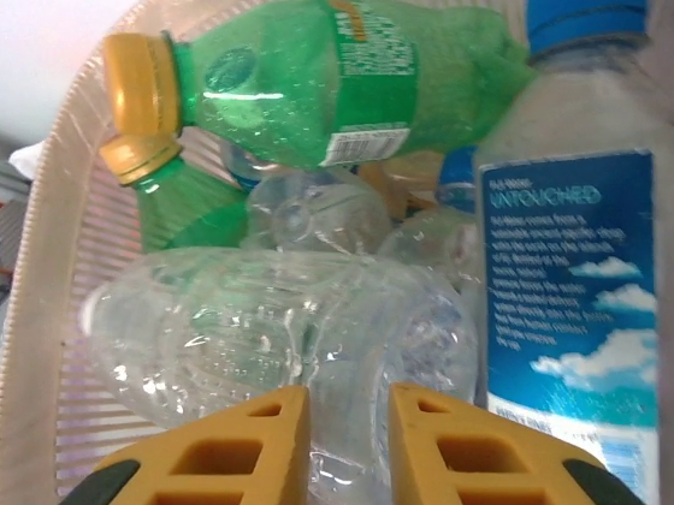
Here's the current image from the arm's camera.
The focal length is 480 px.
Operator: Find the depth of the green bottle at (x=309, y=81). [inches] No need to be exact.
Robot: 6
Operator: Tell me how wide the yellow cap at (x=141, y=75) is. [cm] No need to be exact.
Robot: 2
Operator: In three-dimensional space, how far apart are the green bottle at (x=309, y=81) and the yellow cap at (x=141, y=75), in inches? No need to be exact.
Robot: 2
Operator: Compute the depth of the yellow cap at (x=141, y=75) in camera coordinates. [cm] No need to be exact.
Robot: 13
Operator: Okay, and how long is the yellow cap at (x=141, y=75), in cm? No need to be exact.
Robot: 3
